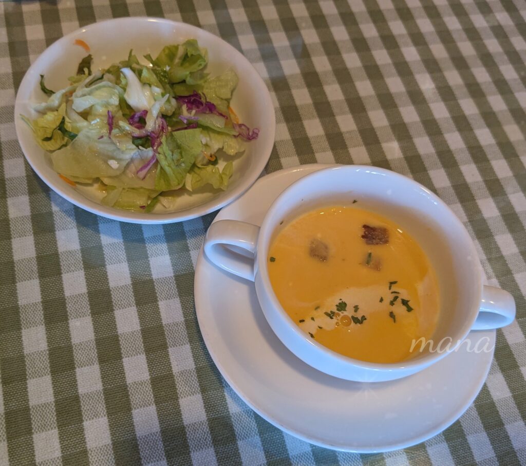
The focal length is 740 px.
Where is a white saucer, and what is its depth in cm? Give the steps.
Location: (312, 387)
Opposite edges: (196, 280), (436, 434)
Size in the image = √((436 − 196)² + (434 − 280)²) = 285 px
Actual size ≈ 14.1 cm
Depth = focal length × actual size ÷ size in the image = 740 × 14.1 ÷ 285 = 36.6 cm
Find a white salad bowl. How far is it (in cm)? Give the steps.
Location: (115, 51)
Opposite edges: (23, 81), (273, 135)
Size in the image = √((273 − 23)² + (135 − 81)²) = 256 px
Actual size ≈ 15.6 cm
Depth = focal length × actual size ÷ size in the image = 740 × 15.6 ÷ 256 = 45.1 cm
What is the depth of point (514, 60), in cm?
54.6
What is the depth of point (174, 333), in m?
0.397
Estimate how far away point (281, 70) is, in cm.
50.7
